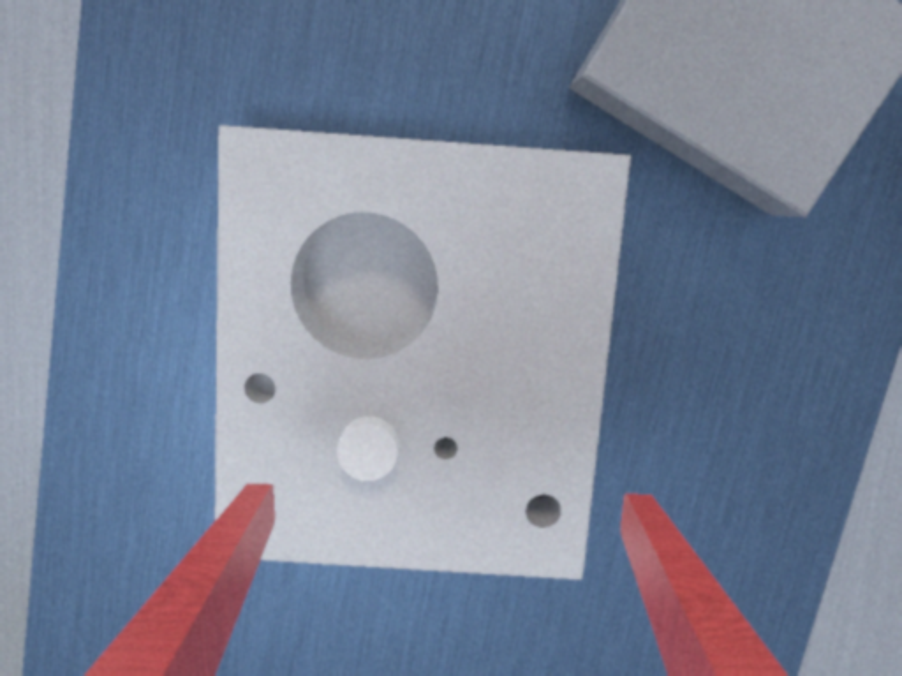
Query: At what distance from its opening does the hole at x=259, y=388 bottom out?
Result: 0.9 centimetres
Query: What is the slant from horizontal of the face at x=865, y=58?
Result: 0°
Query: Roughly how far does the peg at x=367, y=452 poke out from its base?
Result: 0.6 centimetres
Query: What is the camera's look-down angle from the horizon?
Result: 79°
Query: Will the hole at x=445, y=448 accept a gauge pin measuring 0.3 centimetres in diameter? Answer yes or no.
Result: yes
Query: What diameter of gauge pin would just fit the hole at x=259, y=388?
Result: 0.8 centimetres
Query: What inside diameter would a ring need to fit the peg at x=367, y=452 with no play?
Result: 1.5 centimetres
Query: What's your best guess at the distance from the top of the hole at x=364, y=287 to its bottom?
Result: 1.7 centimetres
